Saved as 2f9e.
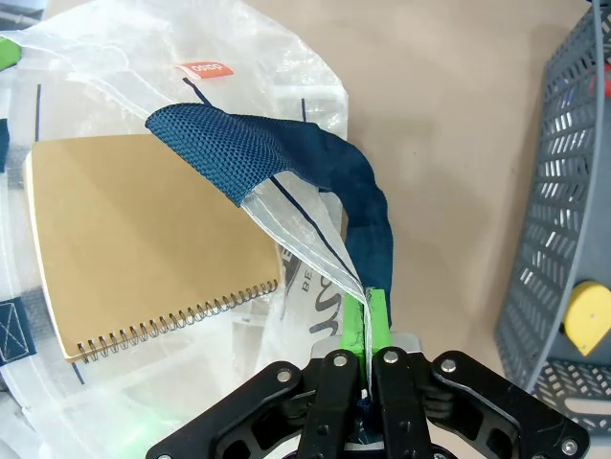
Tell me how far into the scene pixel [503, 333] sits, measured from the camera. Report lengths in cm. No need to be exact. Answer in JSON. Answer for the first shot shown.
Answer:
{"value_cm": 20}
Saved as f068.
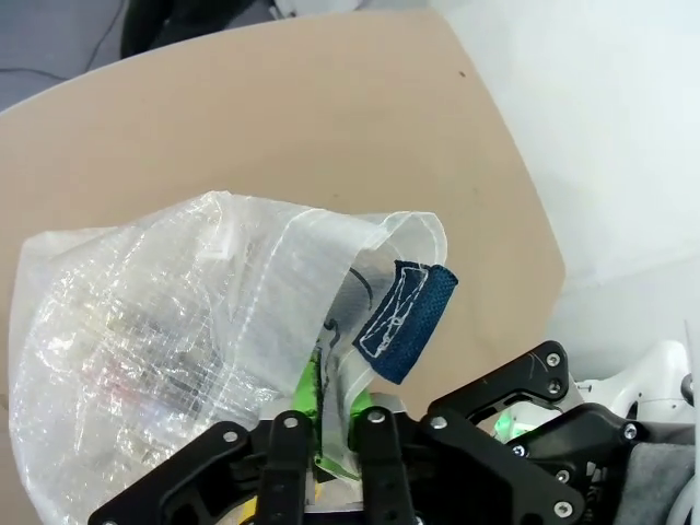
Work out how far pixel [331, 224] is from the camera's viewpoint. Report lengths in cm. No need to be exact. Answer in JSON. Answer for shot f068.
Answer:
{"value_cm": 14}
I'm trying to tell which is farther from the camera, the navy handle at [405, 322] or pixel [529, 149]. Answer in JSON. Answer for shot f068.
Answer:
{"value": "pixel [529, 149]"}
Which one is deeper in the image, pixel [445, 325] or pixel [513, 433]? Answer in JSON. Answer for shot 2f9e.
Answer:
{"value": "pixel [445, 325]"}
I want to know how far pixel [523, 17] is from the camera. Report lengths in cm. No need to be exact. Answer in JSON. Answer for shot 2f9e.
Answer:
{"value_cm": 19}
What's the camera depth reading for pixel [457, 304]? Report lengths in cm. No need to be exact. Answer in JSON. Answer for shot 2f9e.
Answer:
{"value_cm": 23}
